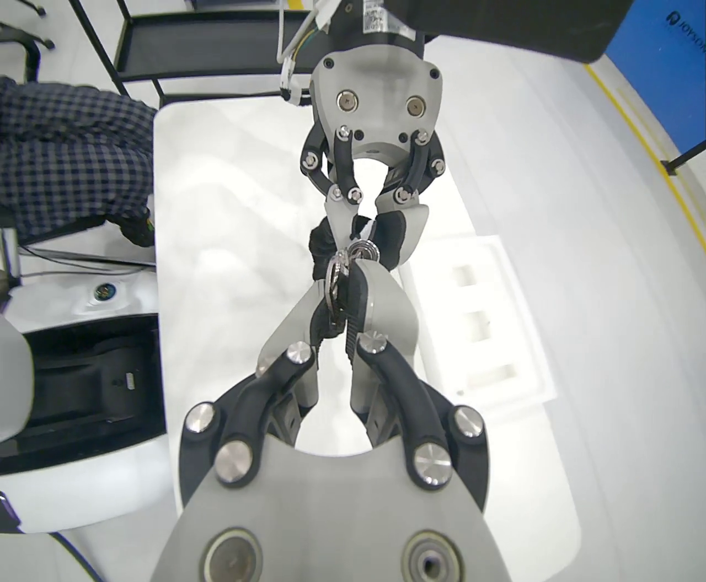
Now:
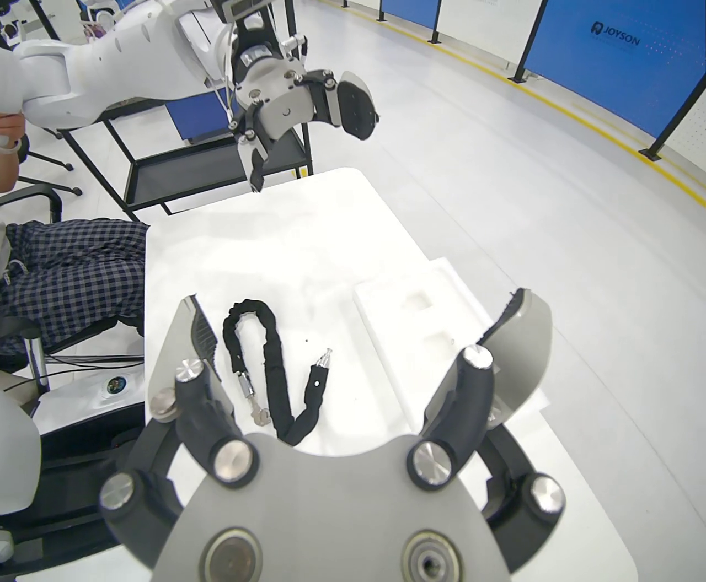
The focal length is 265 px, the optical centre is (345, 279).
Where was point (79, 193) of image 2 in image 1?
[51, 46]
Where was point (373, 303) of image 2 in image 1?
[421, 269]
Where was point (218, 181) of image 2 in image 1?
[229, 67]
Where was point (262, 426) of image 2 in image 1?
hidden
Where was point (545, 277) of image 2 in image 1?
[541, 262]
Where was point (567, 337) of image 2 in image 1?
[542, 321]
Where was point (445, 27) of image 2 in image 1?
out of view
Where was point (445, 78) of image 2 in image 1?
hidden
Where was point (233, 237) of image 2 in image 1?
[265, 151]
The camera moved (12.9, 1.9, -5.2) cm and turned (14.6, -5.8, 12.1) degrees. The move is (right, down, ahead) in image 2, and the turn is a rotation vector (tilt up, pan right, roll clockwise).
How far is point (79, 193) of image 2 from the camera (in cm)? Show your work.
In image 1: (51, 46)
Lens distortion: too large to triangulate
Depth ~ 163.1 cm
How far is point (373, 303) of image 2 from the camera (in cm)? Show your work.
In image 1: (421, 269)
Lens distortion: small
Without the rotation = (421, 269) rotated by (-14.6, 5.8, -12.1) degrees = (456, 318)
Disparity in x = 456 - 373 = 83 px
Pixels from centre = 456 - 345 = 111 px
Depth = (focal length * move right - pixels from centre * move ahead) / disparity = (265 * 12.9 - 111 * (-5.2)) / 83 = (3418.5 - (-577.2)) / 83 = 3995.7 / 83 = 48.1 cm
